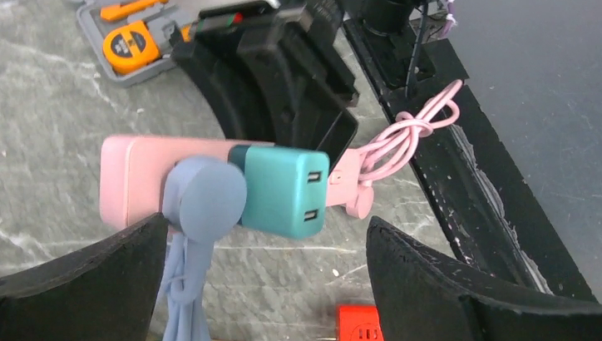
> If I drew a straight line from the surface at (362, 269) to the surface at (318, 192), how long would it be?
24.9 centimeters
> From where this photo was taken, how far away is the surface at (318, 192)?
16.6 centimeters
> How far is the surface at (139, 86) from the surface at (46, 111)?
10.9 centimeters
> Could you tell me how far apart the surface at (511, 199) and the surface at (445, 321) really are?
41.6 centimeters
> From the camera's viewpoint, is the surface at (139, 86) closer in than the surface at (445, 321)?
no
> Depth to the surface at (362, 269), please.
38.8 centimeters
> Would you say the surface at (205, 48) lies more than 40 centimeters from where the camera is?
no
